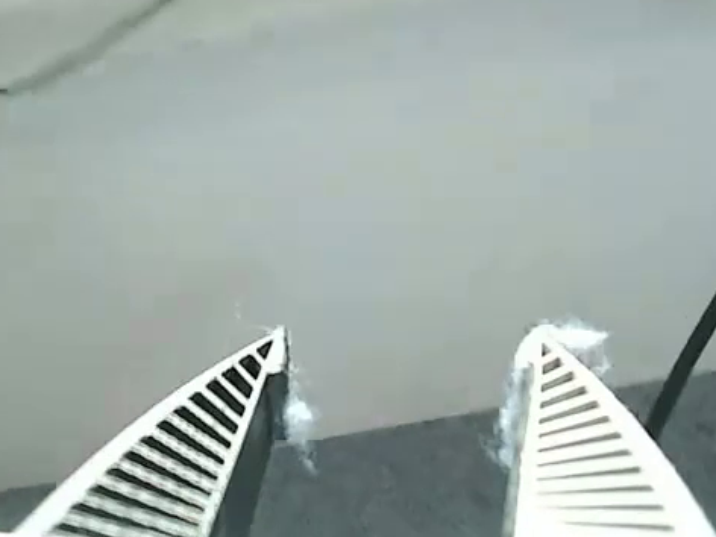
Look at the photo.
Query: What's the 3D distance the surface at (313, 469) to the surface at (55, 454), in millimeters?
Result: It's about 138 millimeters.
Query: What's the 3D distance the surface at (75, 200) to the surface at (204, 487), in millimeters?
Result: It's about 198 millimeters.
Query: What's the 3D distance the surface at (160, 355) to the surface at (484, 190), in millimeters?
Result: It's about 172 millimeters.
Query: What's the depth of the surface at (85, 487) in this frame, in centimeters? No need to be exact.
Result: Approximately 9 centimeters.
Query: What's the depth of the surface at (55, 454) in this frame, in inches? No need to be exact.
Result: Looks like 14 inches.
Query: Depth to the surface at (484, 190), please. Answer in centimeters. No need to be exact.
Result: Approximately 30 centimeters.
